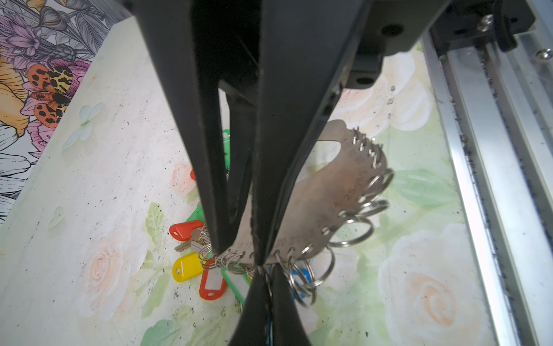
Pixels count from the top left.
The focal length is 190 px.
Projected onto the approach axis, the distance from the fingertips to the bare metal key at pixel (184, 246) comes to 0.096 meters.
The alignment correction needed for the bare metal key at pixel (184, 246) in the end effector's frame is 0.093 meters to the left and 0.084 meters down.
